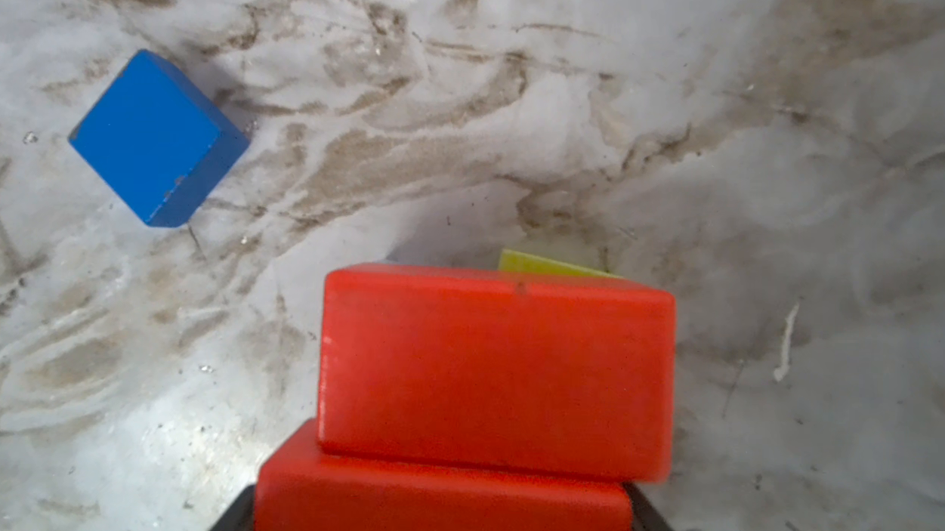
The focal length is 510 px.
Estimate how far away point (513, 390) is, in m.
0.08
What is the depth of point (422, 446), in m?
0.09
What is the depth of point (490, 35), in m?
0.13
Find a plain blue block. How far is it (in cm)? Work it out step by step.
Location: (158, 141)
Edge pixels: (112, 188), (202, 94)
Apparent size = √((202 - 112)² + (188 - 94)²) = 130 px
Real size ≈ 3.1 cm
Distance from the camera = focal length · real size / apparent size = 510 · 3.1 / 130 = 12.2 cm
